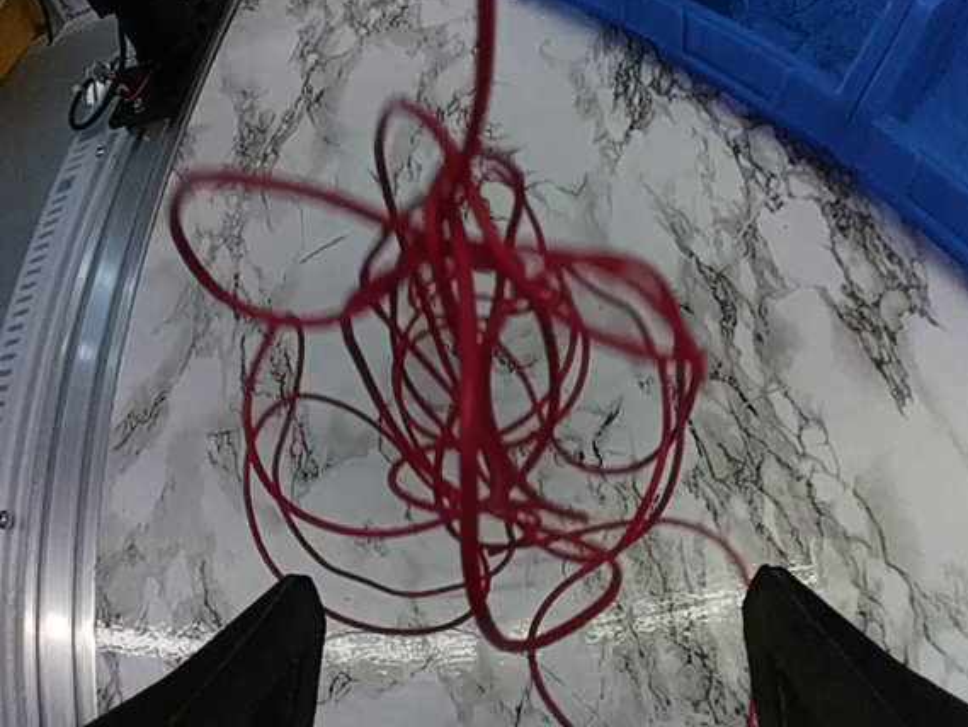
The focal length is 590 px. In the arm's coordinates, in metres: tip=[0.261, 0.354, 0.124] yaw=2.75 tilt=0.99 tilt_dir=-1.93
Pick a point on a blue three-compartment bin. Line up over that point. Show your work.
Blue three-compartment bin: at (902, 41)
Spot straight below the gripper: (553, 622)
Gap right in the image ≈ 0.178 m
Gap up in the image ≈ 0.219 m
Image right, in the arm's axes = (cos(yaw), sin(yaw)) = (cos(2.75), sin(2.75)) = (-0.924, 0.382)
Image up, in the arm's axes = (-sin(yaw), cos(yaw)) = (-0.382, -0.924)
Move = gap right × image right + gap up × image up = 0.178 × (-0.924, 0.382) + 0.219 × (-0.382, -0.924) = (-0.248, -0.134) m
Goal = tip + move = (0.261, 0.354) + (-0.248, -0.134) = (0.013, 0.220) m
Length of the move = √((-0.248)² + (-0.134)²) = 0.282 m
Lined up before the move (within 0.02 m)? 0.282 ≥ 0.02, so no
